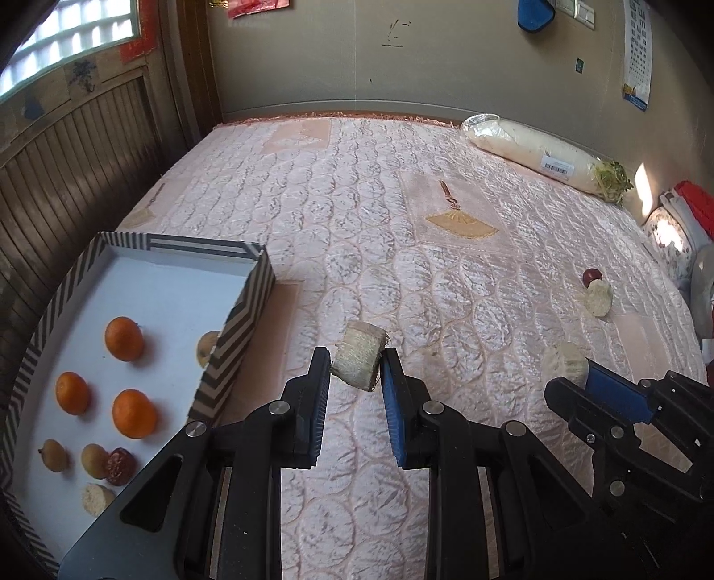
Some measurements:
depth at the surface at (454,165) = 32.8 cm
the surface at (312,380) depth = 9.4 cm
depth reading for the surface at (416,436) = 7.1 cm
